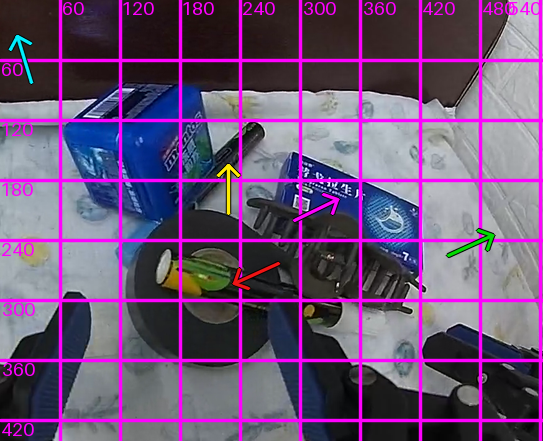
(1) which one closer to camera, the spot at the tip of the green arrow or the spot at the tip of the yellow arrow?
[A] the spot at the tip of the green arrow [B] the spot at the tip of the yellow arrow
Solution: B
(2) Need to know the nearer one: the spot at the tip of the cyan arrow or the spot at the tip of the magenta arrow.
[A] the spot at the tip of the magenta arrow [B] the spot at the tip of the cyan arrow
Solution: B
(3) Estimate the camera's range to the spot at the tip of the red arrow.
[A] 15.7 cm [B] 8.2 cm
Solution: A
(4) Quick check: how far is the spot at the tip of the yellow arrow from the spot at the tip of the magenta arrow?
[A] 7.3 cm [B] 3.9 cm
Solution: A
